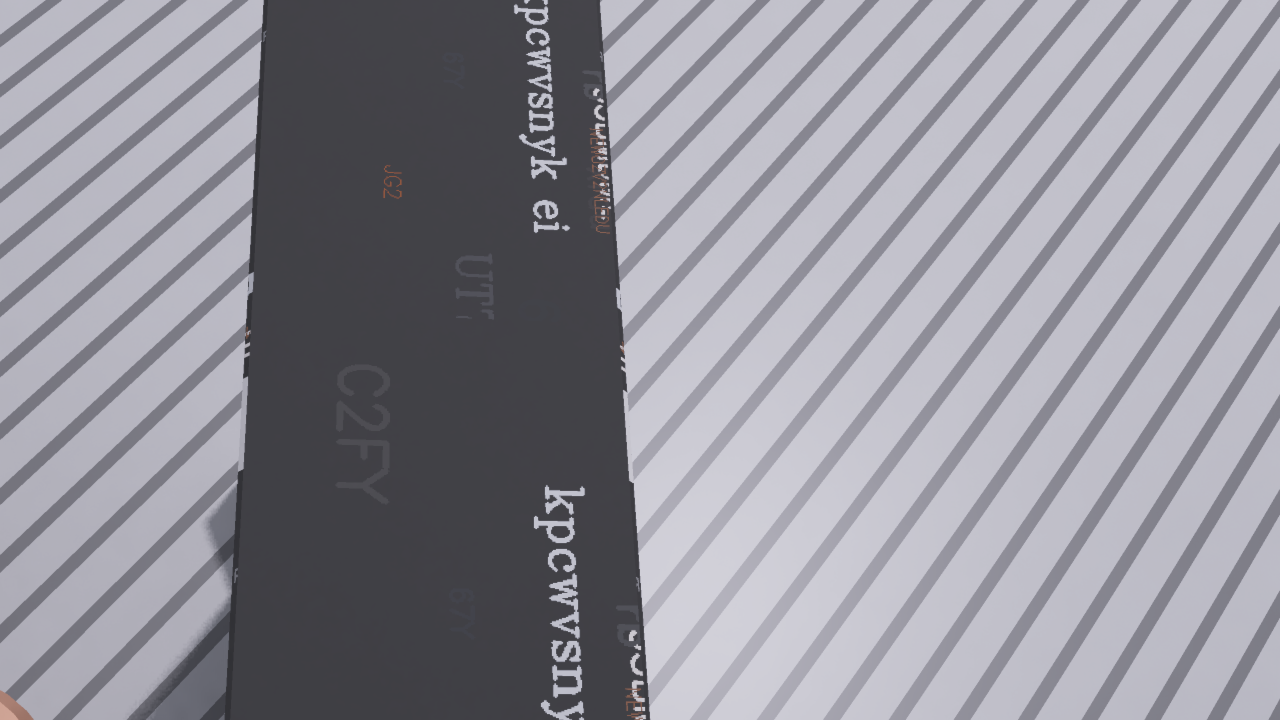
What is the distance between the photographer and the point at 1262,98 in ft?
2.746

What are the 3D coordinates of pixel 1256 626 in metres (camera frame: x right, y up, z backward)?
(0.199, -0.086, -0.694)

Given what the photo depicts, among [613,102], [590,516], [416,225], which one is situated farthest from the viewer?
[613,102]

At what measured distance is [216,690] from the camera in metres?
0.626

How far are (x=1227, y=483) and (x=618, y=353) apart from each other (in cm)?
43.5

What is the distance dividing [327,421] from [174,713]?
319 millimetres

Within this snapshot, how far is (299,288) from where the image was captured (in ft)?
1.117

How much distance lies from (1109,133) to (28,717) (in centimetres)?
45.3

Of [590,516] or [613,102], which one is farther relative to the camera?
[613,102]

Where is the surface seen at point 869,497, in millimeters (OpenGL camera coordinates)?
(75, -45, -700)

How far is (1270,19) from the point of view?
864 millimetres

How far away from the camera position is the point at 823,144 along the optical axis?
787 mm

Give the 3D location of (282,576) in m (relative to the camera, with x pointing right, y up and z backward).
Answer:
(-0.052, -0.031, -0.310)

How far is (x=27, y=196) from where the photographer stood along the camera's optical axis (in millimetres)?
718

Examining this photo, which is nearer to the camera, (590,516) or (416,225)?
(590,516)

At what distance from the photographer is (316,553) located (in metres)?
0.313

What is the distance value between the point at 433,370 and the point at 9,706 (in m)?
0.292

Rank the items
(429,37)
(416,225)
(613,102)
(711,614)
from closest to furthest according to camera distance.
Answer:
(416,225) < (429,37) < (711,614) < (613,102)

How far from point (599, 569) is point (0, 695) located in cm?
31.5

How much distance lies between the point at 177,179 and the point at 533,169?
1.301 feet

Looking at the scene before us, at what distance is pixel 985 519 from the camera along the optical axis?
0.702 m

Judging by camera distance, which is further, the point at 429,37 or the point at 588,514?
the point at 429,37

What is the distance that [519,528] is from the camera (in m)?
0.321
